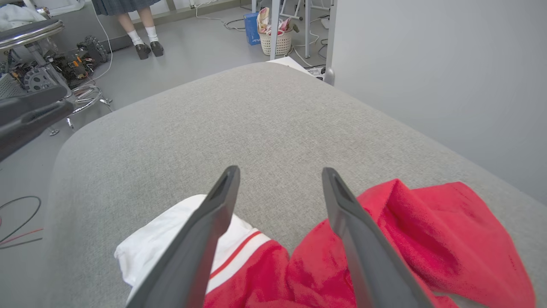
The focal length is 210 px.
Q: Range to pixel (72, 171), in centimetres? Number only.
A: 31.2
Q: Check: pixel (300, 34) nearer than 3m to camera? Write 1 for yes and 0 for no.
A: 1
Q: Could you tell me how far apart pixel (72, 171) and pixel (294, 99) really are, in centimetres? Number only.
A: 36.8
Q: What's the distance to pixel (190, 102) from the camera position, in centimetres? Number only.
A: 39.3
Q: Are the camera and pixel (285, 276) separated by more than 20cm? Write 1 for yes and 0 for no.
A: 0
